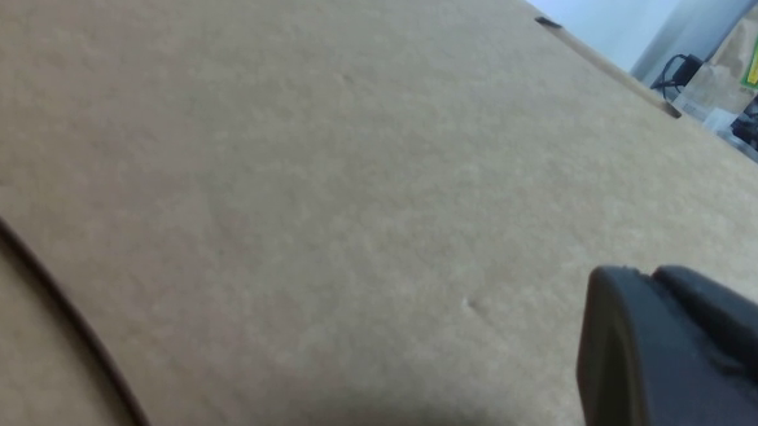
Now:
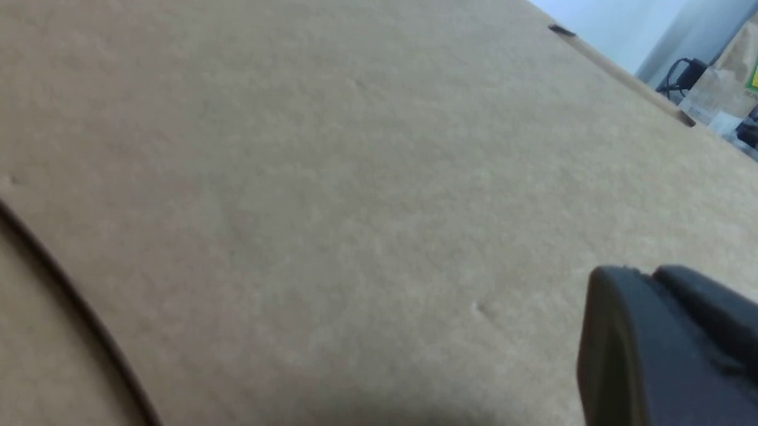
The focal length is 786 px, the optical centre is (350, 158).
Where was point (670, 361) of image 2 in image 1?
on the gripper
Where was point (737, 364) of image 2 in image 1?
on the gripper
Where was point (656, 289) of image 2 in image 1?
on the gripper
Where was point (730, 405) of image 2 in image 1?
on the gripper
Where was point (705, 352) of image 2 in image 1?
on the gripper
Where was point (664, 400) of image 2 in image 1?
on the gripper
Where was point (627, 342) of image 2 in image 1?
on the gripper
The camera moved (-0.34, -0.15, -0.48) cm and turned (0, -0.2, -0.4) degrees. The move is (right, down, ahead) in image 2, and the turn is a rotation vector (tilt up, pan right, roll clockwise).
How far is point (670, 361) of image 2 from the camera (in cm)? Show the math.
In image 1: it moves with the camera, so can't triangulate
Depth by eye ≈ 8.7 cm
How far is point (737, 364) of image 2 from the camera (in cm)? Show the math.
In image 1: it moves with the camera, so can't triangulate
Depth by eye ≈ 8.8 cm
